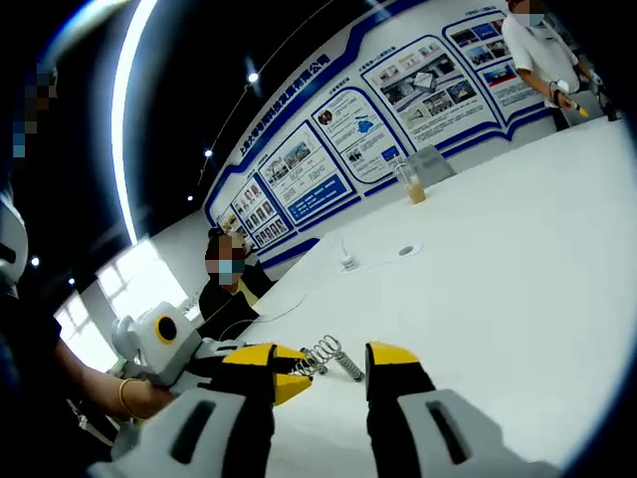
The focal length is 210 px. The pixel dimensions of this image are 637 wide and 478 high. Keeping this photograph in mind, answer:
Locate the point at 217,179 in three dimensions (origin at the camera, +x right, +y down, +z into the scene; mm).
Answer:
(-2048, -1304, 3589)

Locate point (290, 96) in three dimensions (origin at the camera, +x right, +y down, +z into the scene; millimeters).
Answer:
(-388, -1821, 2042)

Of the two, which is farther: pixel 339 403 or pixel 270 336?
pixel 270 336

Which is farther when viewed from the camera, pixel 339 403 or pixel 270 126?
pixel 270 126

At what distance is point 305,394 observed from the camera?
26.2 cm

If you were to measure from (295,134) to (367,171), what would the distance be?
1.021 meters

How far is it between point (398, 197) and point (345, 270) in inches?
71.60

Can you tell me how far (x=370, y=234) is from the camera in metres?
0.802

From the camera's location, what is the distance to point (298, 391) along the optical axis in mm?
129

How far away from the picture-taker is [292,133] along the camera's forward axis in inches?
91.92

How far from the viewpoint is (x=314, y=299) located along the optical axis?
58.1 centimetres

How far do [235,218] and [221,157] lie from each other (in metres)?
1.245

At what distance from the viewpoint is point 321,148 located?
2270 millimetres

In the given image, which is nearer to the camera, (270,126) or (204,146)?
(270,126)

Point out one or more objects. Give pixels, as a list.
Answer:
- spring [325, 352]
- seated person [224, 283]

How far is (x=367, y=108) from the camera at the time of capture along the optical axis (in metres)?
1.756

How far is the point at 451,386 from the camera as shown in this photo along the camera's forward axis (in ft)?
0.495

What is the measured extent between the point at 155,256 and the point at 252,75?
4035 millimetres
